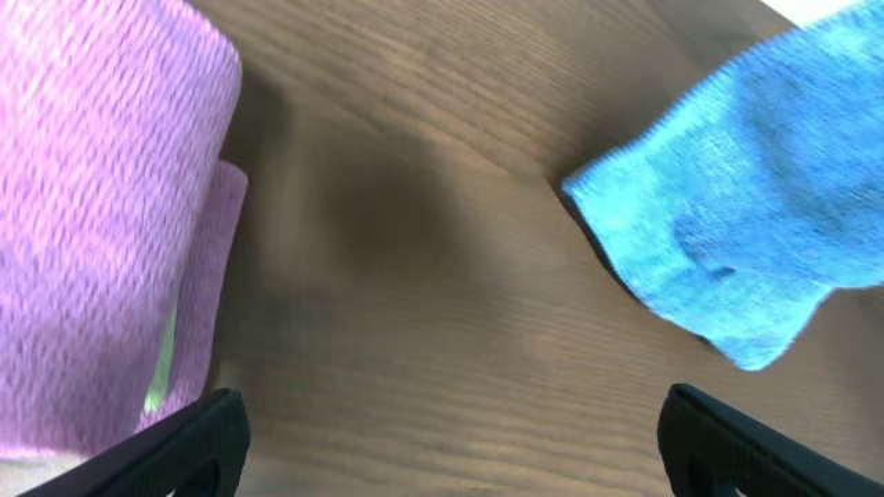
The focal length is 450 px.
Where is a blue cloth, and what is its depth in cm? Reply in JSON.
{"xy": [732, 206], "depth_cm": 24.8}
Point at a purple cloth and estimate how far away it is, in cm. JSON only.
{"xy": [120, 69], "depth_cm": 11.3}
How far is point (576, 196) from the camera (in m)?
0.281
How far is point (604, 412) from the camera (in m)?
0.273
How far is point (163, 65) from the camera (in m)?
0.119
